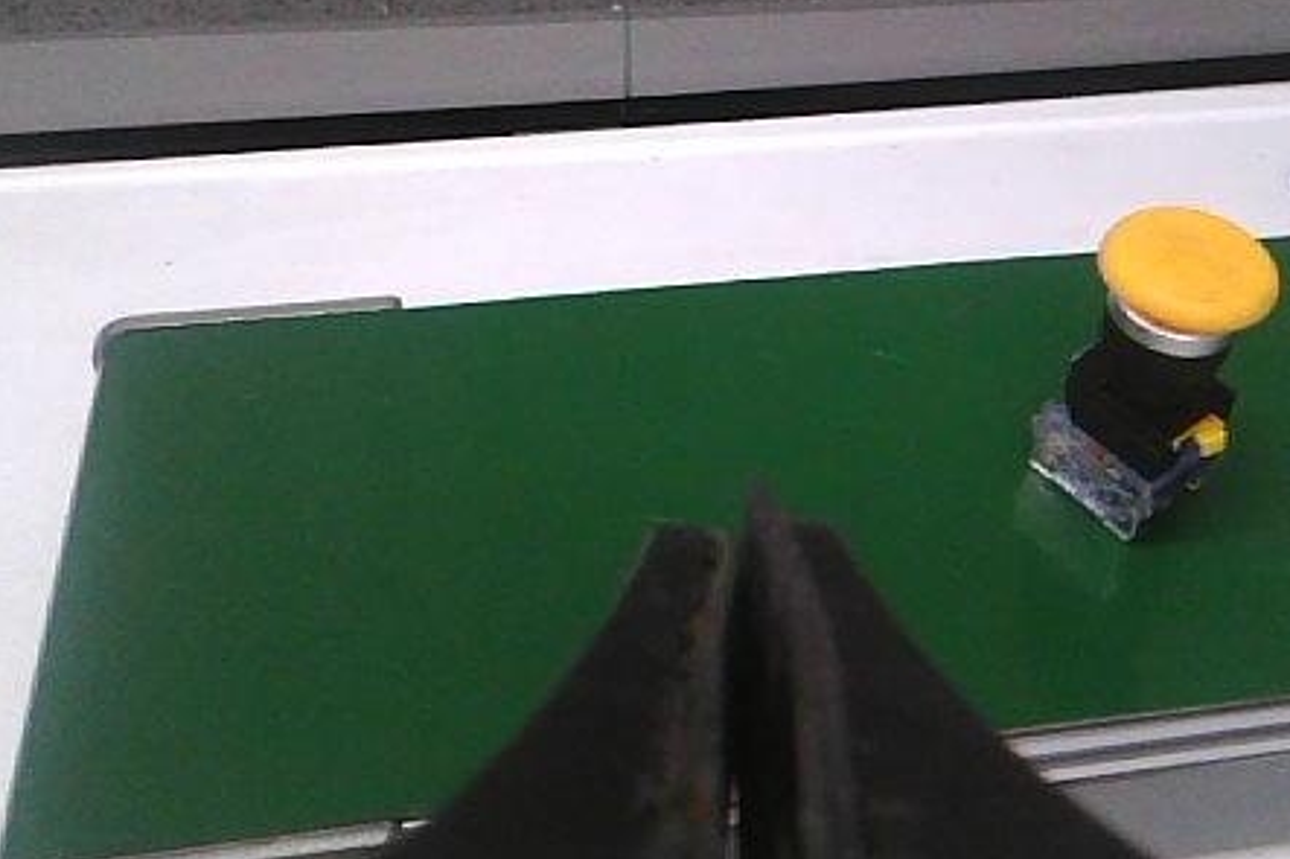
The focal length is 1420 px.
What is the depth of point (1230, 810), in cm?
35.4
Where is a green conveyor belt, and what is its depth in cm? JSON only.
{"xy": [356, 531], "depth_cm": 33.8}
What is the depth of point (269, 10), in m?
0.512
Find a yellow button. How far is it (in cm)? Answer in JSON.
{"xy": [1183, 269], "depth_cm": 30.5}
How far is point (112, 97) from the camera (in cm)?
53.5
